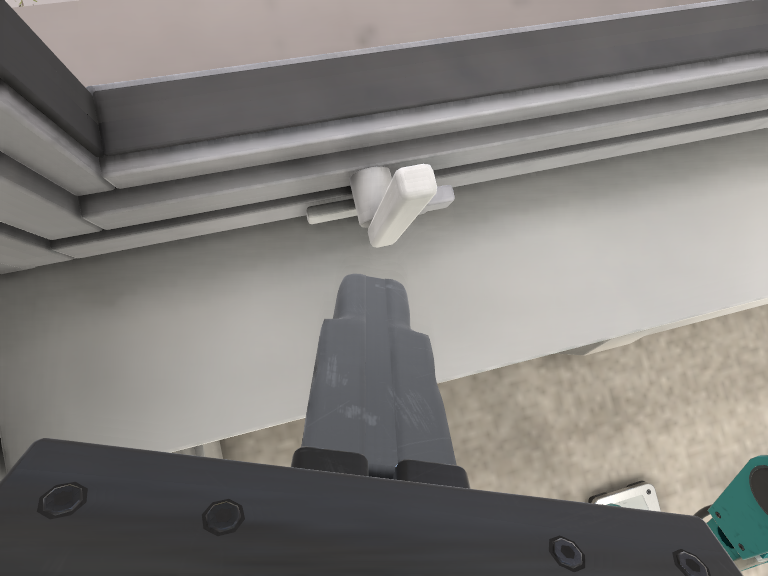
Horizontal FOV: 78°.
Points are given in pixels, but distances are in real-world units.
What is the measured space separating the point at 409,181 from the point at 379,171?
8.1cm

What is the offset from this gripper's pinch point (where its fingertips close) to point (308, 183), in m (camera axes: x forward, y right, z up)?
(0.088, -0.033, 0.061)

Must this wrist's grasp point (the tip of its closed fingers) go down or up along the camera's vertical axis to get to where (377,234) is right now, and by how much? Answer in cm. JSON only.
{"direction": "up", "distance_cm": 3.4}

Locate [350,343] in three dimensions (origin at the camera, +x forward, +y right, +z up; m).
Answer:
(0.110, -0.008, -0.013)

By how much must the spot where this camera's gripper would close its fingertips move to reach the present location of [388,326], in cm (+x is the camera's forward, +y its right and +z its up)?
(-3.2, 0.7, -0.1)

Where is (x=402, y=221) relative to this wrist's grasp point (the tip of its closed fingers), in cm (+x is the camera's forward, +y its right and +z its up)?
(4.4, 1.3, 3.6)

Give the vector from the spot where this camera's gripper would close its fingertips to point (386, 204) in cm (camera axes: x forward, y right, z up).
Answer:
(3.5, 0.7, 4.2)

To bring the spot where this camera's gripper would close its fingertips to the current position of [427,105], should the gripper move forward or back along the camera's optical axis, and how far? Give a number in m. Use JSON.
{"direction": "forward", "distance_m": 0.073}

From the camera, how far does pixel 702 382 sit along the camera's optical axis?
2.834 feet

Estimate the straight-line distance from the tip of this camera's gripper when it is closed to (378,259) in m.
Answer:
0.167

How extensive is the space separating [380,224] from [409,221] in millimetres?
15

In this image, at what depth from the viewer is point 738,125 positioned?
0.312 meters

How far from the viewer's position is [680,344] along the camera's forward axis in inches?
34.06

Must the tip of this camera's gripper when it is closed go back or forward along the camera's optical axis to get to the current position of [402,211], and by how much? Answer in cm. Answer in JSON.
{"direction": "forward", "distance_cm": 2.5}

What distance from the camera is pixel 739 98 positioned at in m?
0.274

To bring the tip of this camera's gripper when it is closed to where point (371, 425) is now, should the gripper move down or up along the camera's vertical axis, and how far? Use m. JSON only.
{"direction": "down", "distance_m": 0.017}

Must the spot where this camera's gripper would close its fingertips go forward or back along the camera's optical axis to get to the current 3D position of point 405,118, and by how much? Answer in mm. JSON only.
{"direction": "forward", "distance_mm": 71}

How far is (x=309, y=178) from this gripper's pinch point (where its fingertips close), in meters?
0.107

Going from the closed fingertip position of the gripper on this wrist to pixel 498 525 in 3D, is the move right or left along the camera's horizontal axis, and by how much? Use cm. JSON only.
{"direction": "right", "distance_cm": 2.1}

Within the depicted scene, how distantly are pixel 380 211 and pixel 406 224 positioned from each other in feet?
0.041
